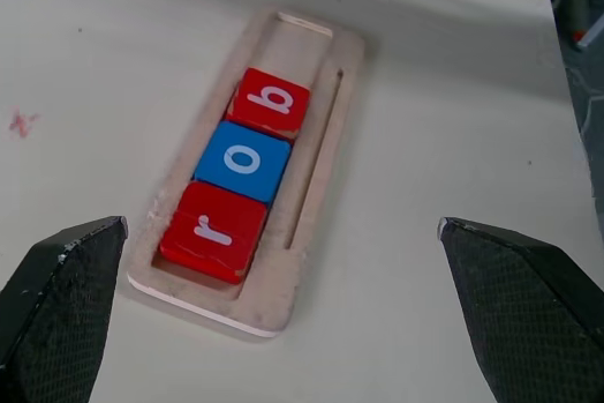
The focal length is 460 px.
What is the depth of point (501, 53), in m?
0.256
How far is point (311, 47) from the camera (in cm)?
23.0
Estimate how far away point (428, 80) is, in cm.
23.4
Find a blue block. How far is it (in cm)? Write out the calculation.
Position in the image: (244, 162)
Opposite edges: (207, 148), (282, 175)
Size in the image = √((282 − 207)² + (175 − 148)²) = 80 px
True size ≈ 3.2 cm
Depth = focal length × true size ÷ size in the image = 460 × 3.2 ÷ 80 = 18.4 cm
